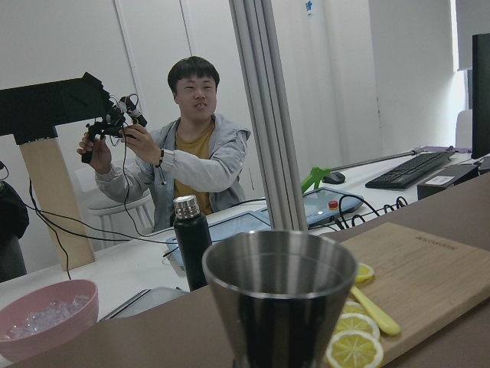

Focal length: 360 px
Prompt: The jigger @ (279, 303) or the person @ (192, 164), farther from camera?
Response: person

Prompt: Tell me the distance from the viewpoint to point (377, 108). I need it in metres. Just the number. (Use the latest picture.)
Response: 2.35

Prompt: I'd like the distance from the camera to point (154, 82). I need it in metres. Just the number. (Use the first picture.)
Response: 2.39

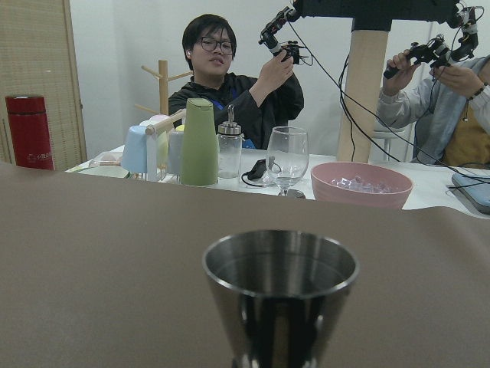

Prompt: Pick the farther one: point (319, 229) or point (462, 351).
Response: point (319, 229)

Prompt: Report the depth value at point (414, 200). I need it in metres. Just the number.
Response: 0.86

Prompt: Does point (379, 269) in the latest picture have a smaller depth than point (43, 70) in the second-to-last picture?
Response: Yes.

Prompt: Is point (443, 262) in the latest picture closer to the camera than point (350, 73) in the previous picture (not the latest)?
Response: Yes.

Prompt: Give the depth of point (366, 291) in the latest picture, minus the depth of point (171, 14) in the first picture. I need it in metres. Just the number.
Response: -2.02

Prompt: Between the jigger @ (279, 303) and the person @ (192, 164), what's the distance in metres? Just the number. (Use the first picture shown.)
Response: 1.12

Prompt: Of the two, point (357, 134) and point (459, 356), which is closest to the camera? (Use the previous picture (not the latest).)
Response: point (459, 356)

